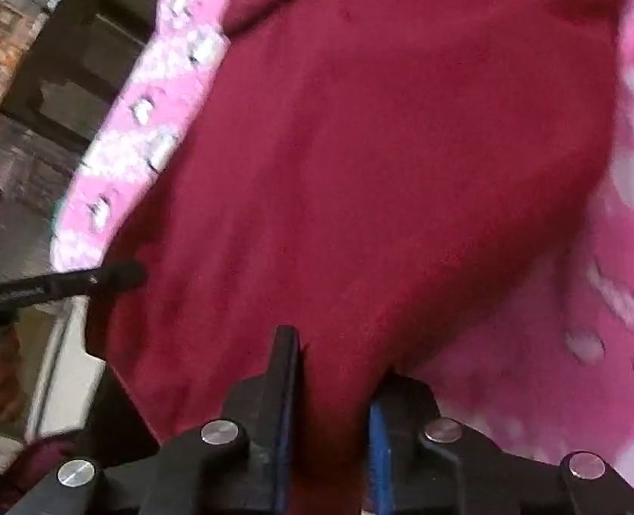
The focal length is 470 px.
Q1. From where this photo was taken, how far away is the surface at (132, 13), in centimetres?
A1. Roughly 224.0 cm.

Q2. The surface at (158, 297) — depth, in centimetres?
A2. Roughly 28.8 cm from the viewpoint.

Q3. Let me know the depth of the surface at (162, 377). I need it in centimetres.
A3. It's about 23.6 cm away.

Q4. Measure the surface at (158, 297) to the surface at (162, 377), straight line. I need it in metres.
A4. I get 0.067 m.

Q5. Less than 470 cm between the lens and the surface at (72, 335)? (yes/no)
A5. Yes.

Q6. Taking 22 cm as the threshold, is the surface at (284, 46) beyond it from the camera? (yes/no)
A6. Yes.

